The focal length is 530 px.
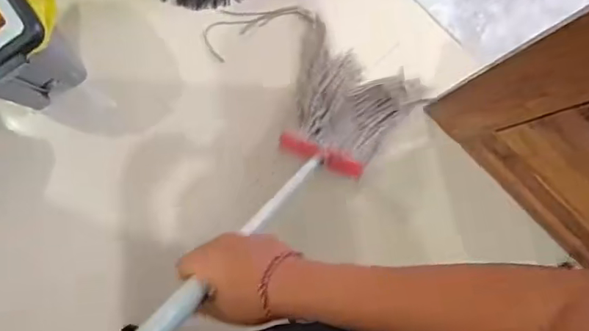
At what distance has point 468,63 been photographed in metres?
1.241

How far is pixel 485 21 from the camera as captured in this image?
1301mm

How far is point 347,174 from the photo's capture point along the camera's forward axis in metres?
1.196

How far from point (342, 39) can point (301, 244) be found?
501 millimetres

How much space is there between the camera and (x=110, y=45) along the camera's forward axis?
121.4cm

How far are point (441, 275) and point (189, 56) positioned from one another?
3.167 feet

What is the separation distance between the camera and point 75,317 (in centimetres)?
127.9

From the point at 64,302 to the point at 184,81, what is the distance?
60.7cm

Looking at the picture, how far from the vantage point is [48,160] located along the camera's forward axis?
1.233 m

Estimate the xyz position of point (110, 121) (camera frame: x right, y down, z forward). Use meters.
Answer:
(-0.449, -0.106, 1.251)

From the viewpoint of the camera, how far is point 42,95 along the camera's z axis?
110.3 cm

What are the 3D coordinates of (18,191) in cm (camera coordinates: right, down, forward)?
(-65.8, 6.4, 121.7)

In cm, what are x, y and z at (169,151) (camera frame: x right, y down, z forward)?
(-29.6, -3.3, 122.4)

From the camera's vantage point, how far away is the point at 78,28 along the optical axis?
3.904 ft

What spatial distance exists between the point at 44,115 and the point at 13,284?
1.339ft

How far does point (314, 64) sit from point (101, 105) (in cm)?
51.7

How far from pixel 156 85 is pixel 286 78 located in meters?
0.316

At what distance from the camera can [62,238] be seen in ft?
4.151
